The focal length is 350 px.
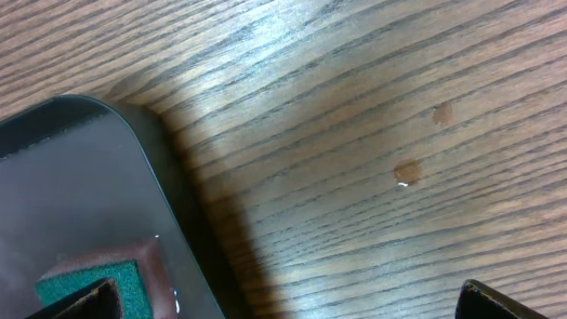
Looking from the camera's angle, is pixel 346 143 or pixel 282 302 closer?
pixel 346 143

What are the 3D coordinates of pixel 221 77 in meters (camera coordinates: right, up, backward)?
(-0.029, 0.038, -0.165)

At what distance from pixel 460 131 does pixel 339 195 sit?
0.064 m

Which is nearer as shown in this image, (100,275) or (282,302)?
(100,275)

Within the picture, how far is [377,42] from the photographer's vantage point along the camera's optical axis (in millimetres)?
156

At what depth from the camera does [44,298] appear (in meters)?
0.163

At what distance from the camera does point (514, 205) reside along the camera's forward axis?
16.9 cm

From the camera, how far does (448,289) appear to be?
0.183m

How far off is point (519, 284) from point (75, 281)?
0.221m

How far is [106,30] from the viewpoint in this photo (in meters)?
0.163

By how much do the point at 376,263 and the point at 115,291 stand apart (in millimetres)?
130

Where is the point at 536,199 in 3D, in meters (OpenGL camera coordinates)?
(0.123, -0.019, -0.167)

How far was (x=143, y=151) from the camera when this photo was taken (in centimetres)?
13.0

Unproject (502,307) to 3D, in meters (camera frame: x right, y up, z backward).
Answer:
(0.048, -0.032, -0.074)

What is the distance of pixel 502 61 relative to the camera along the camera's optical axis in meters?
0.153

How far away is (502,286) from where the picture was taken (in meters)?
0.180

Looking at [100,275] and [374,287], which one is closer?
[100,275]

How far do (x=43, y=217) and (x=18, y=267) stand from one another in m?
0.038

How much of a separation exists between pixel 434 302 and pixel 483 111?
0.103 m

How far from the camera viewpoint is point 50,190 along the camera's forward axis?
0.598ft

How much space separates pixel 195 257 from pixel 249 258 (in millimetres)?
49
